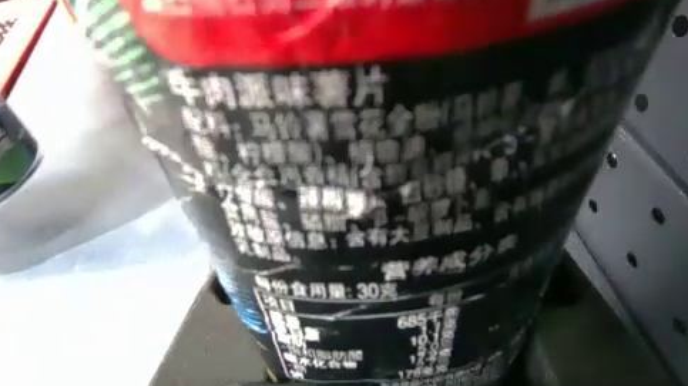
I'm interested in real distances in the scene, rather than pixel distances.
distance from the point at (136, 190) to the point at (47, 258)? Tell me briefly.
Just about 51 mm.
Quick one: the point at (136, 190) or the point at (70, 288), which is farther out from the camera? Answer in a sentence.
It would be the point at (136, 190).
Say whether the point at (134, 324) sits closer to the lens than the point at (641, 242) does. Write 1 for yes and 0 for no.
0
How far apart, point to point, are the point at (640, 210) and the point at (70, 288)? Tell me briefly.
Around 230 mm.
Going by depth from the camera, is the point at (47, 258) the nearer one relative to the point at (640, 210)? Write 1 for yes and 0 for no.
0
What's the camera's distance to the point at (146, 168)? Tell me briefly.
254 mm or so.
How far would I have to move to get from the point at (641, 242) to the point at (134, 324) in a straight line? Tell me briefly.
Around 194 mm.
